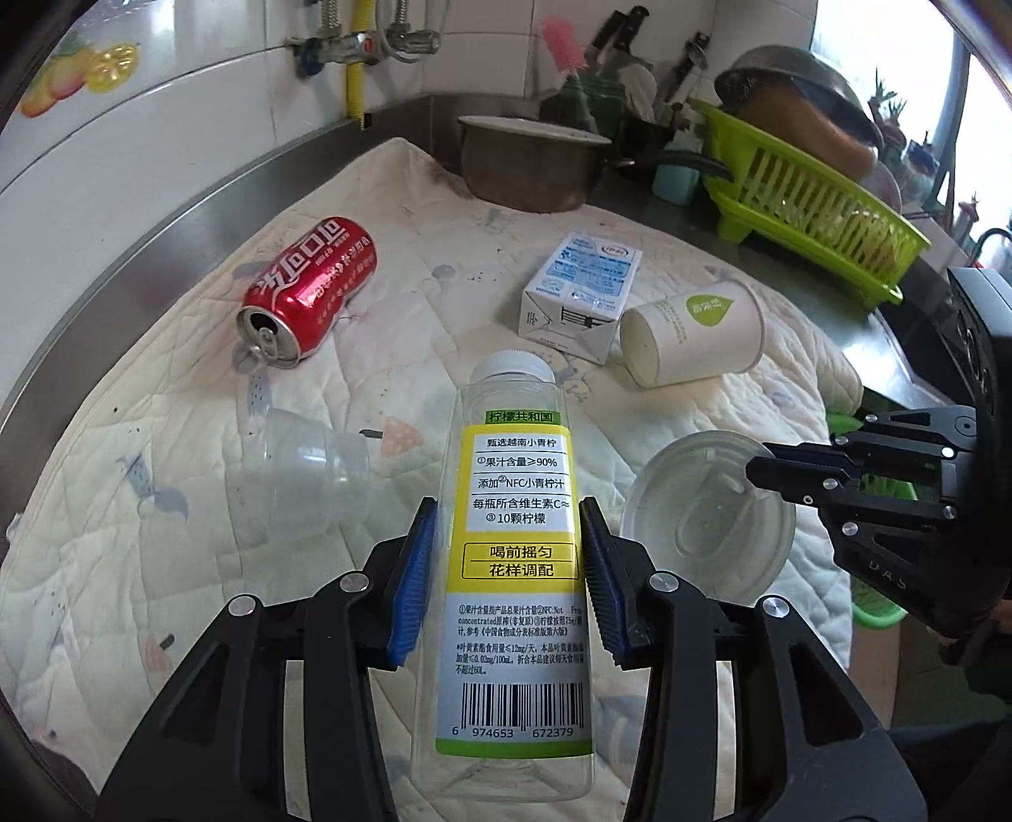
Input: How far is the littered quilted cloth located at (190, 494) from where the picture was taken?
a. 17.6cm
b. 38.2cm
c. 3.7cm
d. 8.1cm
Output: a
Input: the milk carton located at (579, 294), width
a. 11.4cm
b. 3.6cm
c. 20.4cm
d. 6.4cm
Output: d
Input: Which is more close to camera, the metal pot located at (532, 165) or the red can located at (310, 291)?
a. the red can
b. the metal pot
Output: a
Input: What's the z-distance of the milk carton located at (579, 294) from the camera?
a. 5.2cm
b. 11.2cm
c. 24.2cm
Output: c
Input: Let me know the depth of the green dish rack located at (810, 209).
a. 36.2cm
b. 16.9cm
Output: a
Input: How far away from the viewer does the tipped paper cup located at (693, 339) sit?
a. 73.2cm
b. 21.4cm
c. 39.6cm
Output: b
